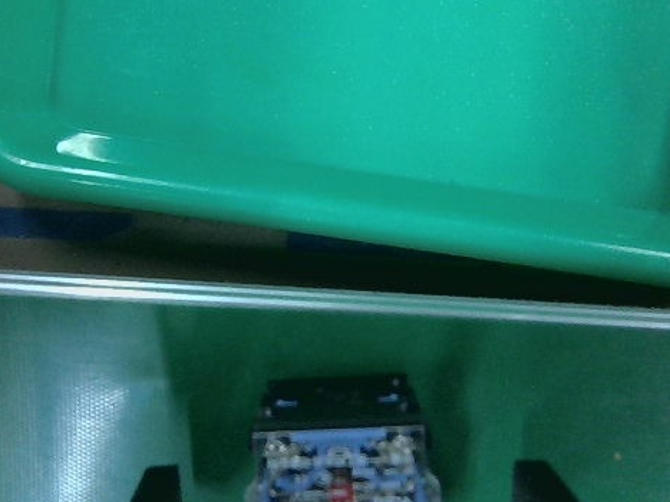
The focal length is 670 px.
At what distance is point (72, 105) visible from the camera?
0.211 m

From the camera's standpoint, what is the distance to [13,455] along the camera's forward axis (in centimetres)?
15.5

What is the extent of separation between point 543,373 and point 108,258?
0.140 metres

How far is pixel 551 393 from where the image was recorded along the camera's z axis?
0.157 meters

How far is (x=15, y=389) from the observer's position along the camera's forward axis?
15.3 cm

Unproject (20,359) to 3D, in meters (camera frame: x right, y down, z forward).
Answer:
(-0.074, 0.025, 0.153)

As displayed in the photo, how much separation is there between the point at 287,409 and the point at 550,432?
6.1cm

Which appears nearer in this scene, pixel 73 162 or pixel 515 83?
pixel 73 162

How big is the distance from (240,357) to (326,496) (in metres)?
0.036

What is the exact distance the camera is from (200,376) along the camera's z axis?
15.5cm

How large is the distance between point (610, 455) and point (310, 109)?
129mm

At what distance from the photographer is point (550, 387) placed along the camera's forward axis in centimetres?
15.7

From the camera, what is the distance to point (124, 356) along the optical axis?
0.504 feet

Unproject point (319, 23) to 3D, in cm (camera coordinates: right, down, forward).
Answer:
(-0.5, -7.2, 21.1)

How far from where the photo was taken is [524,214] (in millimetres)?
206

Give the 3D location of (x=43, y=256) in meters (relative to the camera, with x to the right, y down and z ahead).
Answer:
(-0.097, 0.002, 0.218)

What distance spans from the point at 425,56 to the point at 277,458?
0.133 meters

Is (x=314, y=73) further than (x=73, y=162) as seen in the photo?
Yes

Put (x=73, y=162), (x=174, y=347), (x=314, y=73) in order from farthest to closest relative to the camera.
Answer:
1. (x=314, y=73)
2. (x=73, y=162)
3. (x=174, y=347)

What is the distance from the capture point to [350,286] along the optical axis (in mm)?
221

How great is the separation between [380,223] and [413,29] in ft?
0.215

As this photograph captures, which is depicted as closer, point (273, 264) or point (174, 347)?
point (174, 347)

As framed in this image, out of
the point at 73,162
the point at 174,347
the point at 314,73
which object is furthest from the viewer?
the point at 314,73
